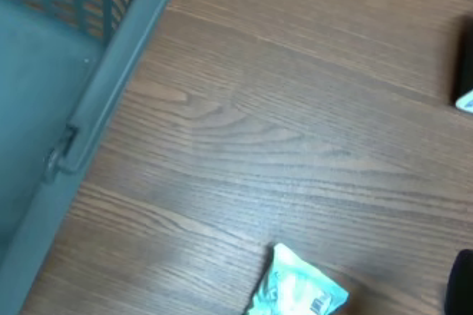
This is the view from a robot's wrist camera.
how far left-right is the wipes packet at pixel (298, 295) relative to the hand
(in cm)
For the fingers to line up with the wipes packet at pixel (298, 295), the hand should shift 9.9 cm to the right.
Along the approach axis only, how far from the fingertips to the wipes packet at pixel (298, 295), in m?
In the pointing direction, the distance still to close between the jaws and the wipes packet at pixel (298, 295) is 0.247 m.
